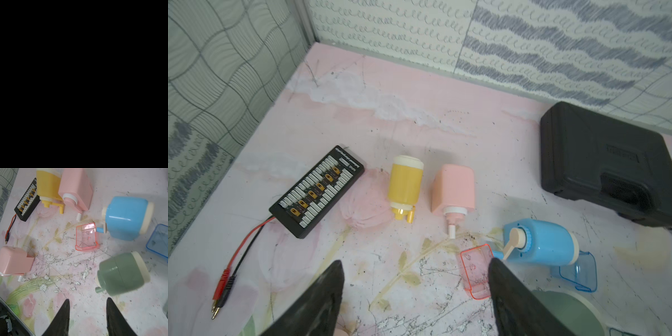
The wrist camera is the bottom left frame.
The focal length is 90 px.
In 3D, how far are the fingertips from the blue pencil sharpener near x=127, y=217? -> Distance is 13 centimetres.
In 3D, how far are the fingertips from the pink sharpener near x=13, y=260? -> Distance is 26 centimetres.
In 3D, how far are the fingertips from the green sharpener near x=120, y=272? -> Distance is 7 centimetres.
